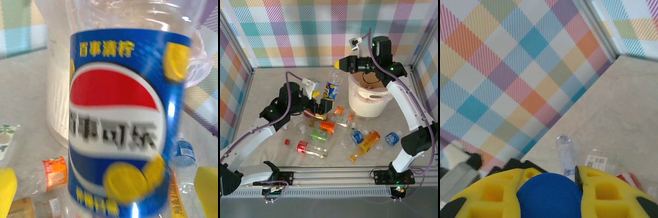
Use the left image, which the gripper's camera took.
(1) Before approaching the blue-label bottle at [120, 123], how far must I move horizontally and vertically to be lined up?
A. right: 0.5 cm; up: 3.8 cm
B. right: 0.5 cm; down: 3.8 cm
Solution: A
